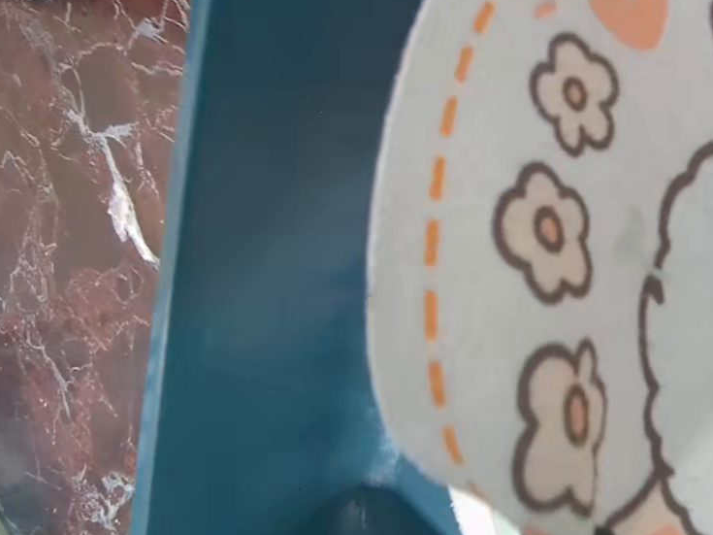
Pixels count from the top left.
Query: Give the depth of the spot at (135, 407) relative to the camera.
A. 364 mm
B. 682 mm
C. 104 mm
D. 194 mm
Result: A
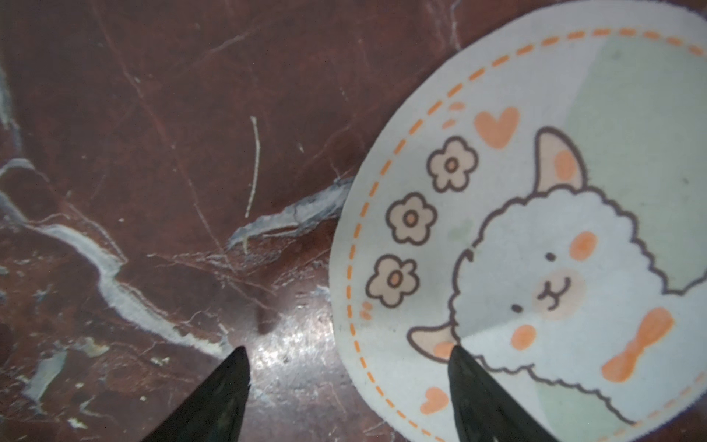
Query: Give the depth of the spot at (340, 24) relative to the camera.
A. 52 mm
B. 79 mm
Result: B
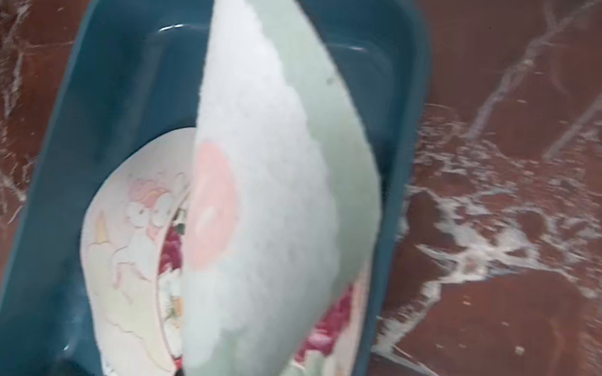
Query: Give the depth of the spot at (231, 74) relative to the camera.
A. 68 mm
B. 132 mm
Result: A
